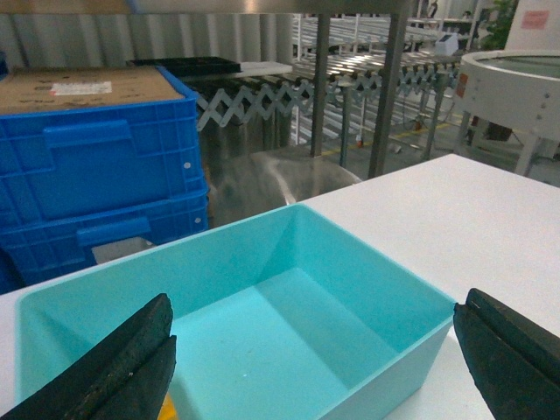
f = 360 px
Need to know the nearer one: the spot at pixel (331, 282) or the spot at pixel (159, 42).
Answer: The spot at pixel (331, 282).
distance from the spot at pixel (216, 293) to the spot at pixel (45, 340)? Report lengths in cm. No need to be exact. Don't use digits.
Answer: Eighteen centimetres.
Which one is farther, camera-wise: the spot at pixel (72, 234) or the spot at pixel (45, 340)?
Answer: The spot at pixel (72, 234).
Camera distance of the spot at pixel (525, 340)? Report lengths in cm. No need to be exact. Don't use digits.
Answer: Eight centimetres.
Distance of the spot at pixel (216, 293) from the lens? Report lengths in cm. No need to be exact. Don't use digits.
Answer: Forty-four centimetres.
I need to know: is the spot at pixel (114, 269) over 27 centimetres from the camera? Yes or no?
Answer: Yes.
